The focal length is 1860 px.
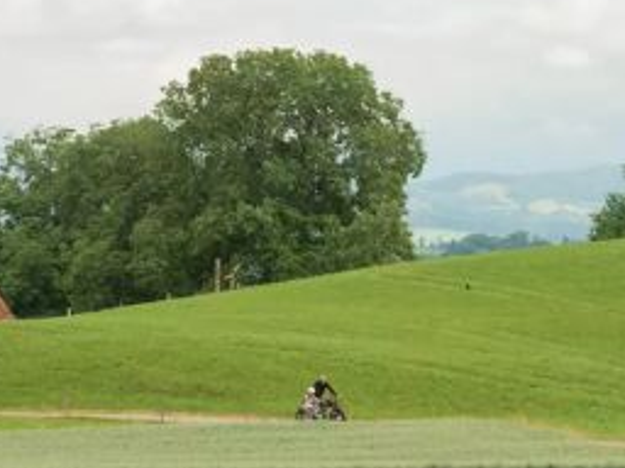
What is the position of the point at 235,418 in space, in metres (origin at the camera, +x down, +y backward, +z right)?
(6.13, -62.44, -2.52)

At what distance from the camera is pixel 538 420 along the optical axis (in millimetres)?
61442

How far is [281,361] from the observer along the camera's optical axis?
68.9 metres

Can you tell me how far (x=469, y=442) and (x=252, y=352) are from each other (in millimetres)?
24643

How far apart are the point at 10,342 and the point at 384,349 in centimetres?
1422

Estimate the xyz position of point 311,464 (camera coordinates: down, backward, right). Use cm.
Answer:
(482, -3906, -2)

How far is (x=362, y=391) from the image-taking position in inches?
2573

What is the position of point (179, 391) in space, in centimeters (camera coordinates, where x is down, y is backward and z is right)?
(551, -6592, -458)

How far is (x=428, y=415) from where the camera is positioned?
2474 inches

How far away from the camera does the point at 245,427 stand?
5366 cm

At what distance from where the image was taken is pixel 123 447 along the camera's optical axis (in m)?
46.4

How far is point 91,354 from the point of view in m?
70.4

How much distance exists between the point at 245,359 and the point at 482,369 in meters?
8.69

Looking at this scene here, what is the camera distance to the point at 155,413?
209 ft

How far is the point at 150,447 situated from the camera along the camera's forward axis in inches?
1835
